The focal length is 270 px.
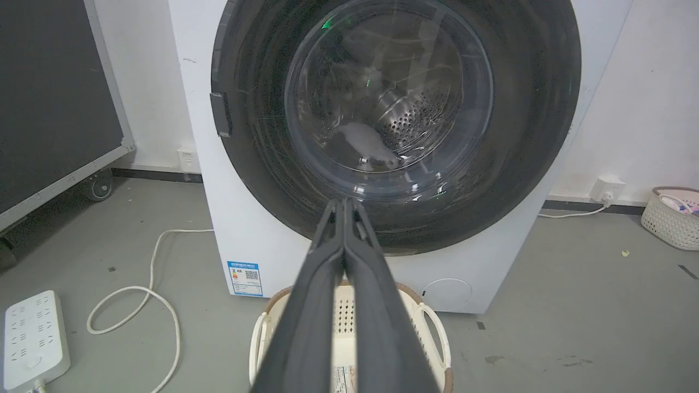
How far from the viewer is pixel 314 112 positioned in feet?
1.429

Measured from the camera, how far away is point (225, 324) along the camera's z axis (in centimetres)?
59.7

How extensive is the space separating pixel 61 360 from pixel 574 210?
5.345 feet

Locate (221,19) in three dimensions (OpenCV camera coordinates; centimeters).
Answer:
(-15.9, -21.7, 32.8)

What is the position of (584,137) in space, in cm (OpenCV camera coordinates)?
(86.1, -19.3, 93.3)

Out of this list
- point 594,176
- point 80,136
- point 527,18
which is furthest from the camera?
point 594,176

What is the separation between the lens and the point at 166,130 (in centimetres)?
101.8

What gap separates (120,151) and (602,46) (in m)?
1.377

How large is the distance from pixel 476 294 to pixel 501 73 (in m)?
0.465

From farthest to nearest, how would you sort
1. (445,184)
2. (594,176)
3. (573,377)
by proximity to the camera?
1. (594,176)
2. (573,377)
3. (445,184)

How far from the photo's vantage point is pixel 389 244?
462 millimetres

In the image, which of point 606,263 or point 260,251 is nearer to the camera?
point 260,251

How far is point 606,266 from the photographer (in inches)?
32.02

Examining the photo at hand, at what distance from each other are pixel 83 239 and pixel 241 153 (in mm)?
806

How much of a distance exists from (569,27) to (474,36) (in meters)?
0.103

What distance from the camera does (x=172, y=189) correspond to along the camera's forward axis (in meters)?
1.083

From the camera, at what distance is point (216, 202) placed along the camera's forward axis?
49.3 centimetres

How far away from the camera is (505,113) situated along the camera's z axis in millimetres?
361

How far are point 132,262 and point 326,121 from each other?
72.1 centimetres

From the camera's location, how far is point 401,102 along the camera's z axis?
0.434 metres

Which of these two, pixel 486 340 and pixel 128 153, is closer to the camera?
pixel 486 340

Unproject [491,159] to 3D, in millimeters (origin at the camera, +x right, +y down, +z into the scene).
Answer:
(210, -46, 386)

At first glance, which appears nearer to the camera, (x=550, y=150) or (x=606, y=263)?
(x=550, y=150)
